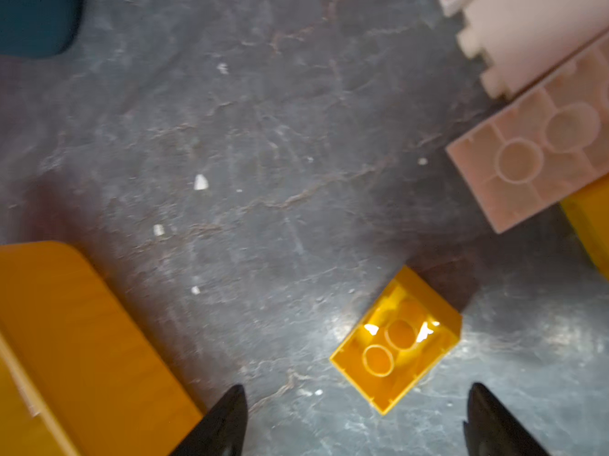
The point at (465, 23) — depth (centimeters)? Roughly 10.7 cm
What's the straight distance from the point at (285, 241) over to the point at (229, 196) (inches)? Roughly 1.6 in
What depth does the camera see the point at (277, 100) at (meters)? Roughly 0.154 m
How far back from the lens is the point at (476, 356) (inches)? Roughly 4.8 in
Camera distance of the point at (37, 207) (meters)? Roughly 0.283 m
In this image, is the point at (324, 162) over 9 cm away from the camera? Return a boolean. True
